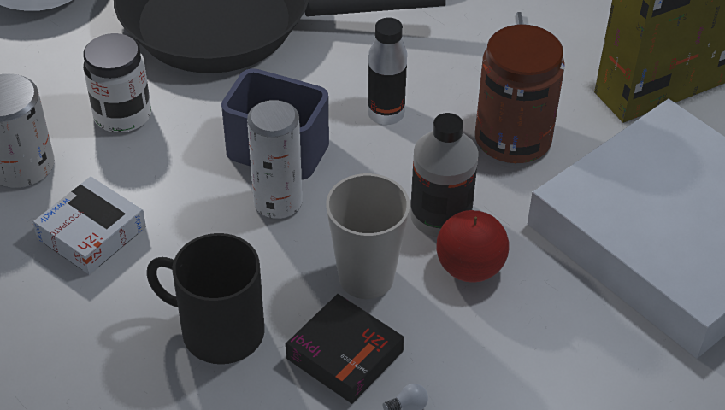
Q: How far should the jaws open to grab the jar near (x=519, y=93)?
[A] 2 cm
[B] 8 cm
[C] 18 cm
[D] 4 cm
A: B
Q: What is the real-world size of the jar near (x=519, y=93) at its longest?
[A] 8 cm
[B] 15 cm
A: B
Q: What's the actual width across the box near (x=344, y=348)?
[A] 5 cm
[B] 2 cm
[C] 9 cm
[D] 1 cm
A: C
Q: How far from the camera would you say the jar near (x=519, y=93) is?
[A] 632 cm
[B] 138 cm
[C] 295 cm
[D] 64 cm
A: B
